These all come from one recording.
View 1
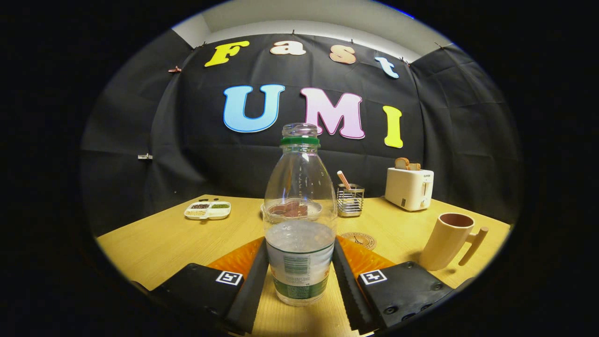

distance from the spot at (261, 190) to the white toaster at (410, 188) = 59.8 centimeters
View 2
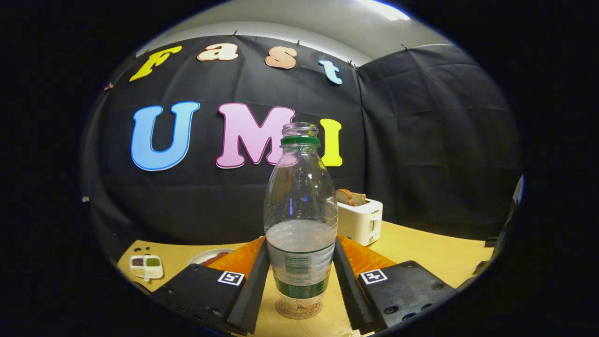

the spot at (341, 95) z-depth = 88.6 centimeters
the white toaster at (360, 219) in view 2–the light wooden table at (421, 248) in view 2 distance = 27.6 centimeters
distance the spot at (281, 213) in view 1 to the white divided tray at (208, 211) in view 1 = 39.6 centimeters
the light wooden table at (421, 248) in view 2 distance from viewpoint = 34.2 centimeters
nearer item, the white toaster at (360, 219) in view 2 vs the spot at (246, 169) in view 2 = The white toaster at (360, 219) in view 2
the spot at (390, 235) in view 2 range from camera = 48.4 centimeters
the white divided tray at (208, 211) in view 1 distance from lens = 38.0 centimeters
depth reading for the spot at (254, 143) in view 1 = 63.1 centimeters
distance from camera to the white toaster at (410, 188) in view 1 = 44.3 centimeters
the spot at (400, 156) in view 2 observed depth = 86.6 centimeters
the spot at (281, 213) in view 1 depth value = 10.4 centimeters
